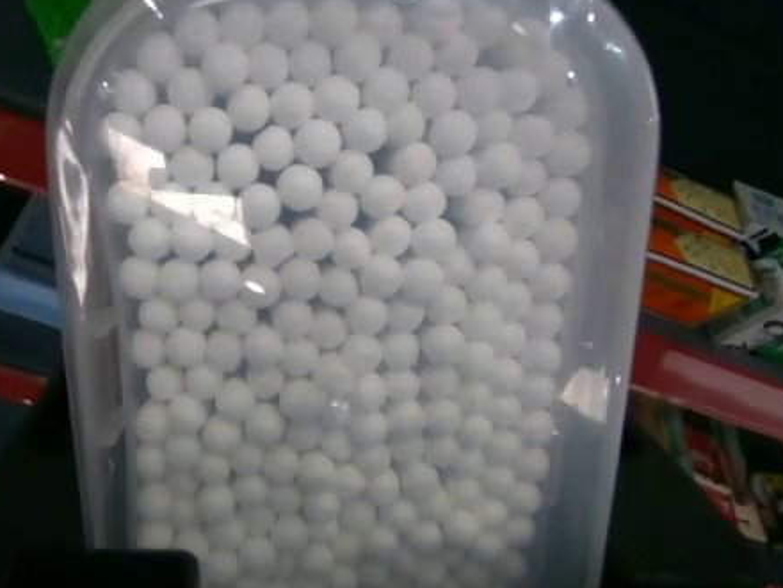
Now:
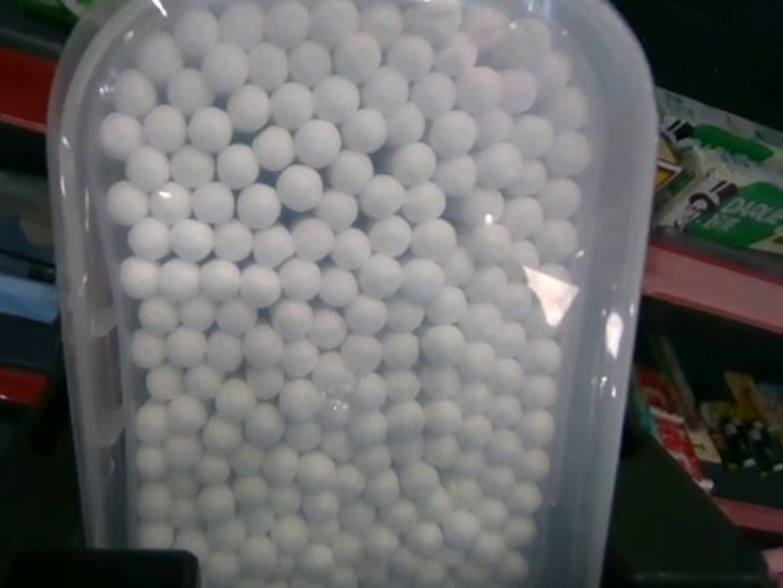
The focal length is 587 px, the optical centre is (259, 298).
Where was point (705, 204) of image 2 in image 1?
[782, 330]
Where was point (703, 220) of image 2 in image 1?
[777, 344]
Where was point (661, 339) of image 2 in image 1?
hidden
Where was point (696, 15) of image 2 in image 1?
out of view
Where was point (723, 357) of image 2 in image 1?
out of view
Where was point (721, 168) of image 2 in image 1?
out of view
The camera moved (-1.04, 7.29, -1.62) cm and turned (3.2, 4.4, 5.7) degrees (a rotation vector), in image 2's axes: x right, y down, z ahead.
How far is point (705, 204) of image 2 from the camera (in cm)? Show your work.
Match in image 1: (782, 330)
Lens distortion: too large to triangulate
Depth by eye ≈ 39.0 cm
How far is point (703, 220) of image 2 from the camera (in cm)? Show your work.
Match in image 1: (777, 344)
Lens distortion: too large to triangulate
Depth by eye ≈ 40.2 cm
